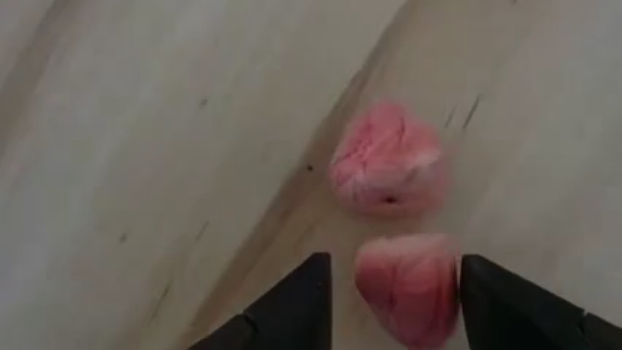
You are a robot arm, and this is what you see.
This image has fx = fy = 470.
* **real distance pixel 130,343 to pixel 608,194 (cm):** 14
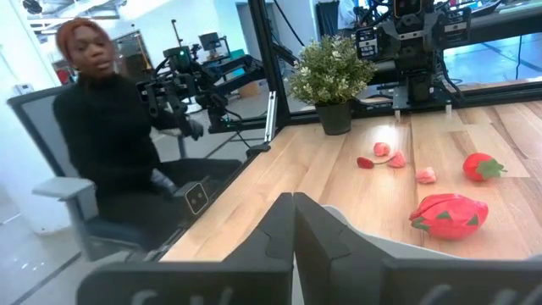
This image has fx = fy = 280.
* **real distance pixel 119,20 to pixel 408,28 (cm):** 473
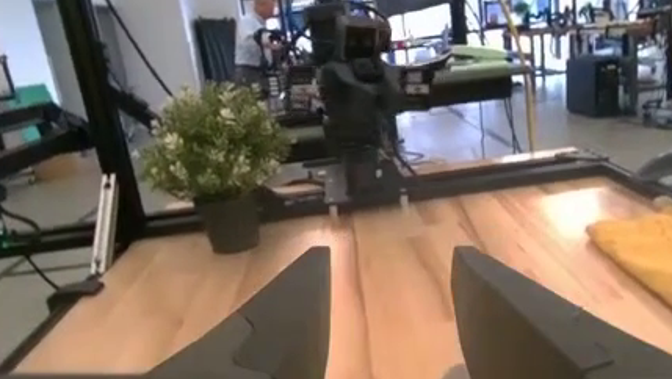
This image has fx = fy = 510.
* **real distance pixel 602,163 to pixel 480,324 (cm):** 78
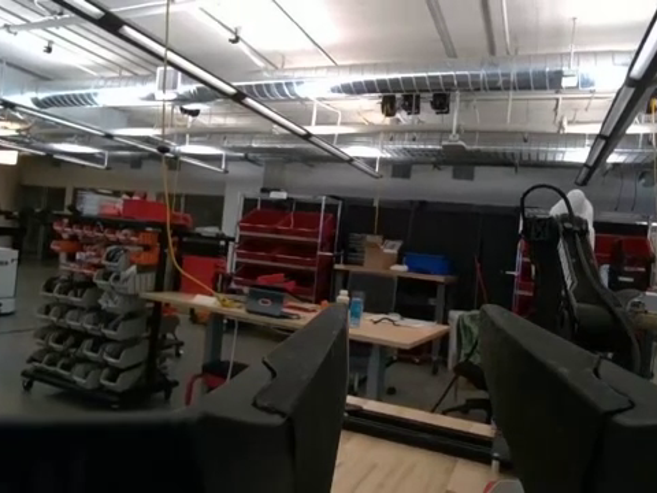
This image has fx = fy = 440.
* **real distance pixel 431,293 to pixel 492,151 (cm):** 169
